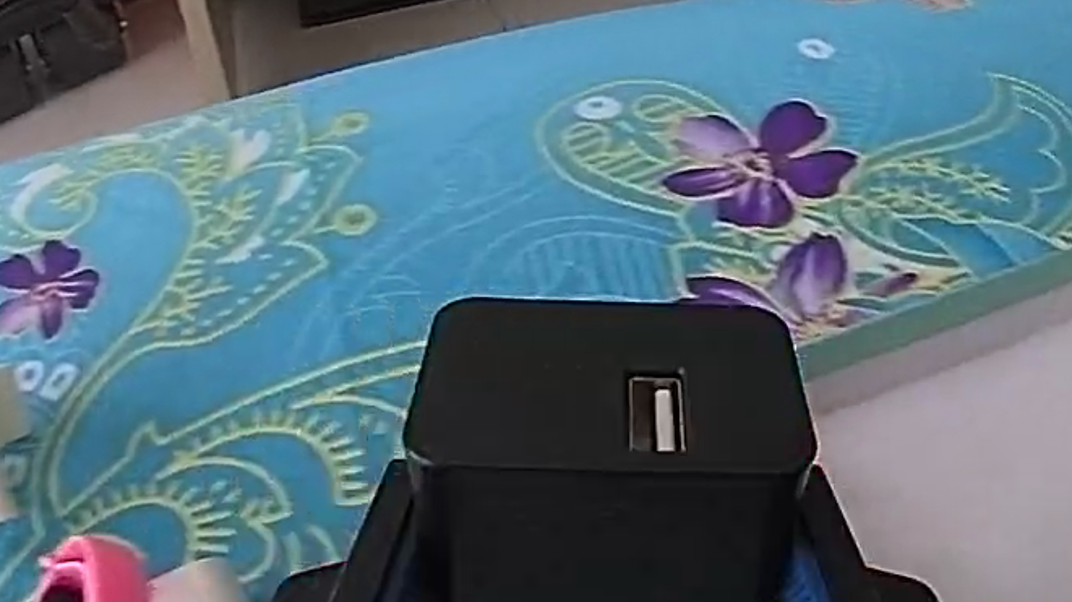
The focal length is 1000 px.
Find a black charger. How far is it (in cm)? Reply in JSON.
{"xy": [607, 469], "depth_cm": 9.5}
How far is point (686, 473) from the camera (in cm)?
9.5
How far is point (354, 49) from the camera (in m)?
1.214
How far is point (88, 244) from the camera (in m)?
0.314
